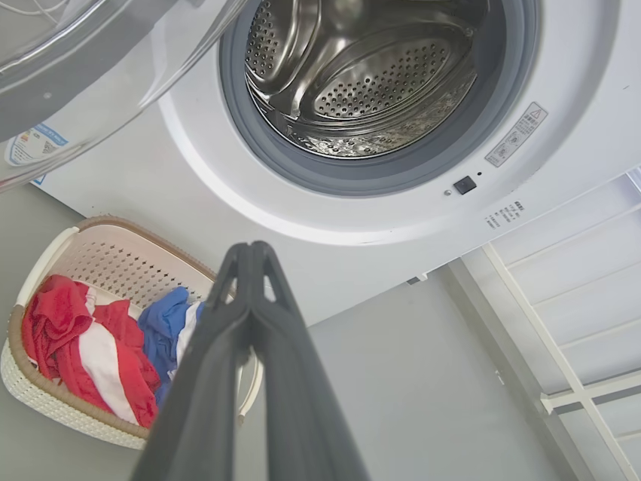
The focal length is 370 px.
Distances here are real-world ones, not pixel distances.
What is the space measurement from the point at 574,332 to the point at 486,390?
1.871ft

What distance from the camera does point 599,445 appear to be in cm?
175.5

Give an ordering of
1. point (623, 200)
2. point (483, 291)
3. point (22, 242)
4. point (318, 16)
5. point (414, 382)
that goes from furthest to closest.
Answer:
1. point (483, 291)
2. point (623, 200)
3. point (414, 382)
4. point (318, 16)
5. point (22, 242)

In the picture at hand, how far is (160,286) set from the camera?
54.5 cm

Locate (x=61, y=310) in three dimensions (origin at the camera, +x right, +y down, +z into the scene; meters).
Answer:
(-0.273, 0.075, 0.359)

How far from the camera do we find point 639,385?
1.643 meters

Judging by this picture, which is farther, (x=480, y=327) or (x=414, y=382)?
(x=480, y=327)

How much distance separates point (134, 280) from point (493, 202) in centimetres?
51.7

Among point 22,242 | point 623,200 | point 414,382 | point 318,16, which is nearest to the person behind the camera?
point 22,242

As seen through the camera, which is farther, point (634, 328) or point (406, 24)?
point (634, 328)

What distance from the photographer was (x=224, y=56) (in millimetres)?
403

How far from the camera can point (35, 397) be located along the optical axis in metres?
0.350

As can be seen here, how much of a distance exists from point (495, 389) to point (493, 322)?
420 mm

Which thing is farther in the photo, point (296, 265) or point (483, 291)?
point (483, 291)

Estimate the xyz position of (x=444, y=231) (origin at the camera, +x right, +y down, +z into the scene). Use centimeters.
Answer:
(17.2, -1.3, 55.7)

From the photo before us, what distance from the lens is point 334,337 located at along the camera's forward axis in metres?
0.958

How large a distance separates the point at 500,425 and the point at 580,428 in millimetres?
636

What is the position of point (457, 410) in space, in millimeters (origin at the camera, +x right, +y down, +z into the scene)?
(430, 540, 1261)

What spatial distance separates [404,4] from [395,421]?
0.936 metres

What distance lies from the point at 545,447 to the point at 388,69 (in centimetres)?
171.0

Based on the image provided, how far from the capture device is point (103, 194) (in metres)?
0.514

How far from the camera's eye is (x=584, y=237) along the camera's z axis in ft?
5.687

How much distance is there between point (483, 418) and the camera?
1367 millimetres
